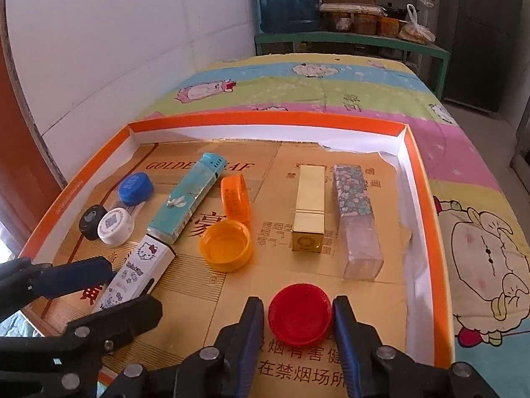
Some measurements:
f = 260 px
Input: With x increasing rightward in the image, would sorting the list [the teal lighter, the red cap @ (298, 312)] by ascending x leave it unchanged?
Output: Yes
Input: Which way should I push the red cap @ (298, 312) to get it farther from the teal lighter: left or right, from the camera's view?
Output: Right
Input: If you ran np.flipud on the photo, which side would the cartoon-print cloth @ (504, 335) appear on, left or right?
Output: Right
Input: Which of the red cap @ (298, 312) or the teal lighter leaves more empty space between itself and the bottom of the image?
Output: The teal lighter
